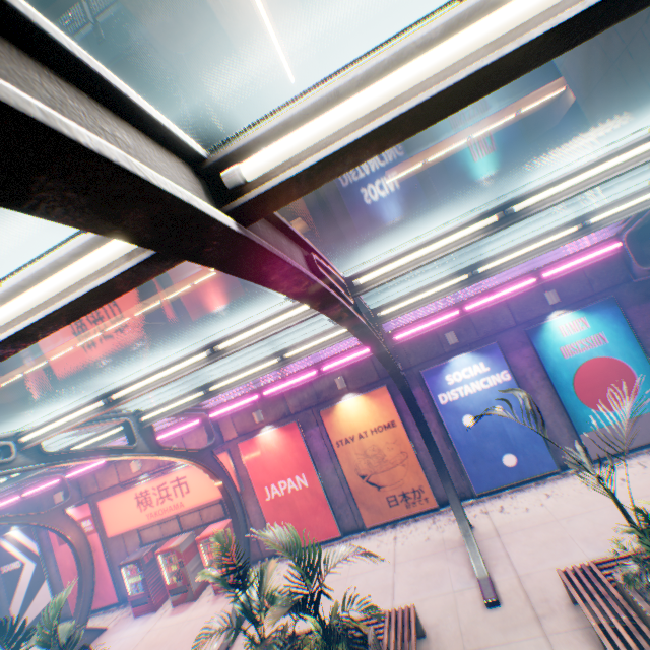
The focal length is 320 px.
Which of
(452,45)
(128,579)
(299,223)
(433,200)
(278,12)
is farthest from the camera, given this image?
(433,200)

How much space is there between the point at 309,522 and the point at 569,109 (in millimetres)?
22370

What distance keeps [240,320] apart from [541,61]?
35.9 metres

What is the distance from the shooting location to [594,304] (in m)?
10.0

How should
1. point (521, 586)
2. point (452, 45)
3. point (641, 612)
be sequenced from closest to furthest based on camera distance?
point (452, 45) < point (641, 612) < point (521, 586)

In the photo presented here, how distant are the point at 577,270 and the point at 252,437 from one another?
1256 centimetres

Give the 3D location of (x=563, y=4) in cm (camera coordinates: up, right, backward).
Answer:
(119, 89, -121)

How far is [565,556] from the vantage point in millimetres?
7305

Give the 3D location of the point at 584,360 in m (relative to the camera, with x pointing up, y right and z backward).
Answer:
(-1.08, 8.02, -10.04)

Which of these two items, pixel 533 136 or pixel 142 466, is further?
pixel 533 136

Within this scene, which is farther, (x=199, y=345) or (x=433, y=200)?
(x=433, y=200)

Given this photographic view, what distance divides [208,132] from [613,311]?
581 inches

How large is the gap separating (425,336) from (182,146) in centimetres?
1081

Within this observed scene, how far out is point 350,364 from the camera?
11844mm

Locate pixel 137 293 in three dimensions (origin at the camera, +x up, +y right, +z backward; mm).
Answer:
(1947, -11405, -19781)

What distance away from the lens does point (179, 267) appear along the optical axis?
754 inches

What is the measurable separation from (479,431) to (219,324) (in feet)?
101

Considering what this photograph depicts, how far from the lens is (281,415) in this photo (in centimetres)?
1240

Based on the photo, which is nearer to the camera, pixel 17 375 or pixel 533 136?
pixel 533 136

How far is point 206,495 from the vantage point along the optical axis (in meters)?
12.8

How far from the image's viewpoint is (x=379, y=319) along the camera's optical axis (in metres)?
7.73

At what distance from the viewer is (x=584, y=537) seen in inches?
298

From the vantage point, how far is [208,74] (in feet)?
26.8
